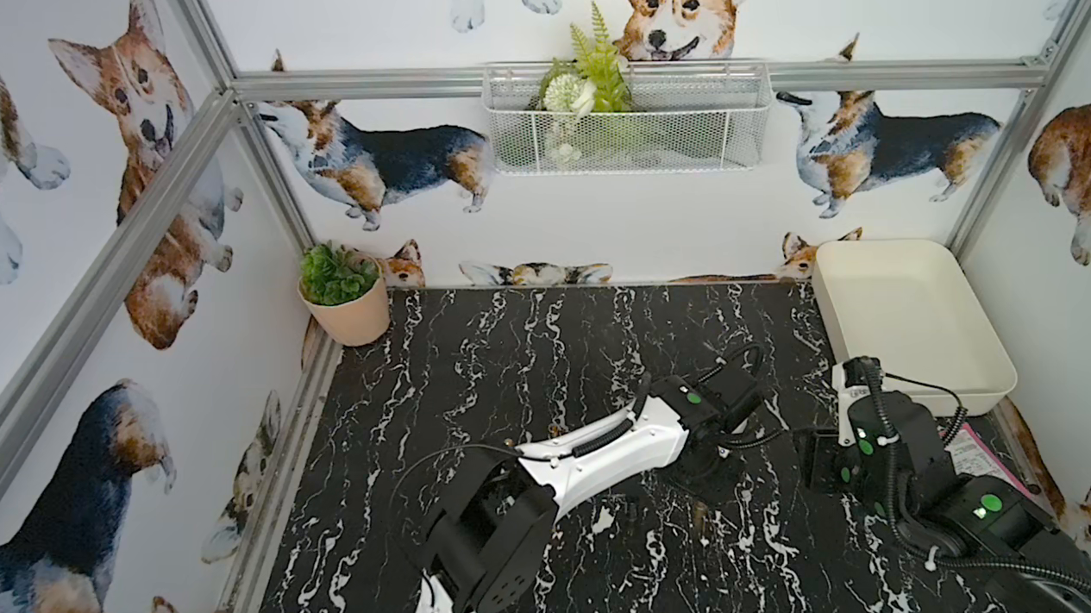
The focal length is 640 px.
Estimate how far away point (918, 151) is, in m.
1.074
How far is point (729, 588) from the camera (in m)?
0.873
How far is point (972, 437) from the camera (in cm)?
102.6
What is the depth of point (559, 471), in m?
0.544
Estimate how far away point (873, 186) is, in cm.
112.3
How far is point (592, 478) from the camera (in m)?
0.564
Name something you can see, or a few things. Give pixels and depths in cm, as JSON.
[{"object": "white wire basket", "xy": [711, 115], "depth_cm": 85.5}, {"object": "potted green plant", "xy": [341, 286], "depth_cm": 104.7}, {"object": "fern and white flower", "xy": [592, 83], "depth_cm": 83.1}]
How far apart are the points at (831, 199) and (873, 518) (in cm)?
55.1
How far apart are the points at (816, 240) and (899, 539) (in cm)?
75.6
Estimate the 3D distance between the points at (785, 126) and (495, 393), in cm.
63.5
